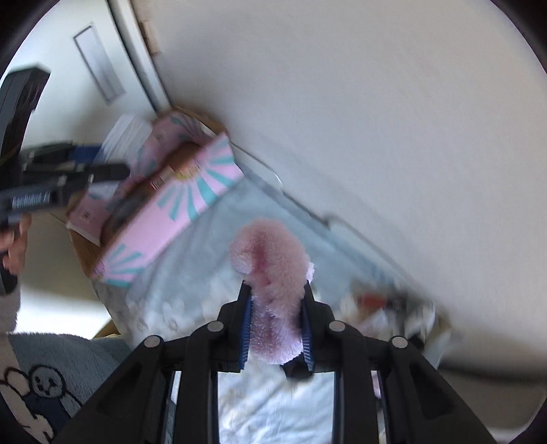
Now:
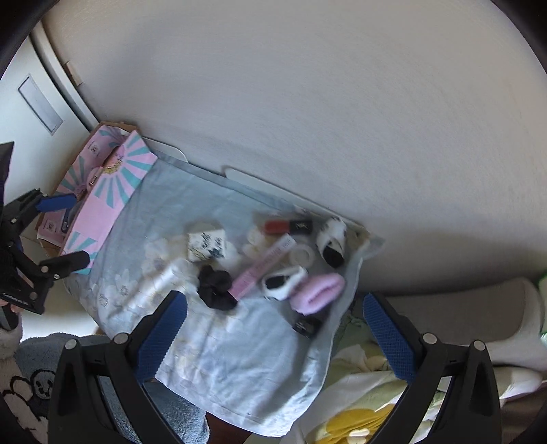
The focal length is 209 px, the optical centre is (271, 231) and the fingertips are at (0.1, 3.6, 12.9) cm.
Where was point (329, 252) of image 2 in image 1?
[414, 340]
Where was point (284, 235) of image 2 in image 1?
[378, 310]
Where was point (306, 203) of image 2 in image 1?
[405, 282]
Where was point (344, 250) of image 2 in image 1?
[426, 338]
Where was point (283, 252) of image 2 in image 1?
[374, 331]
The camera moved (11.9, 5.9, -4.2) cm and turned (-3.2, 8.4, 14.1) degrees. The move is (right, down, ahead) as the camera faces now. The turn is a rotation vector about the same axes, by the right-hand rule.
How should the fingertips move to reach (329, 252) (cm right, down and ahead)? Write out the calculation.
Same point in image 1: (414, 340)
Lens distortion: too large to triangulate
Depth ≈ 28.5 cm
Right of the camera ≈ 8.1 cm
Down from the camera ≈ 3.1 cm
From the fingertips = (right, down, depth) - fingertips = (8.1, 3.1, 28.5) - (0.1, 3.6, 12.9) = (8.0, -0.5, 15.6) cm
Would closing now pinch that exact spot? no
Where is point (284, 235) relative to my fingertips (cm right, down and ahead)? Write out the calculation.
Same point in image 1: (378, 310)
Lens distortion: too large to triangulate
Depth ≈ 33.4 cm
Right of the camera = (x - centre x) * depth / focal length = (284 - 271) * 33.4 / 209 = 2.1 cm
Down from the camera = (y - centre y) * depth / focal length = (235 - 231) * 33.4 / 209 = 0.6 cm
From the fingertips = (right, down, depth) - fingertips = (2.1, 0.6, 33.4) - (0.1, 3.6, 12.9) = (2.0, -3.0, 20.5) cm
Would closing now pinch that exact spot? no
